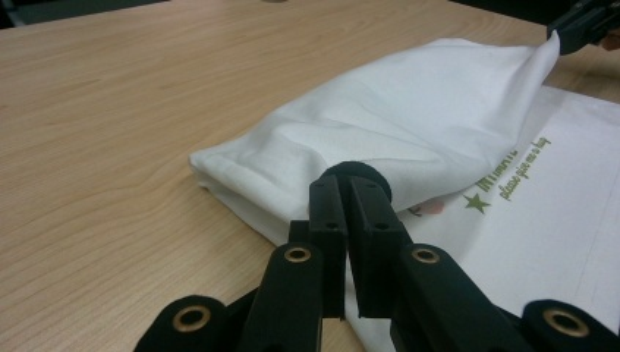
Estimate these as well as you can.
- Find the depth of the cloth at (409,110). Use cm.
- It's about 23.1 cm away.
- Quick one: the surface at (418,200) nearer the lens than the surface at (478,57)?
- Yes.
- Is the surface at (567,176) farther from the camera than the surface at (315,72)?
- No.
- Which of the surface at (582,145) or the surface at (336,294) is the shorter distance from the camera?
- The surface at (336,294) is closer.
- What's the range from the camera to the surface at (485,260), in cm?
- It's 17.0 cm away.
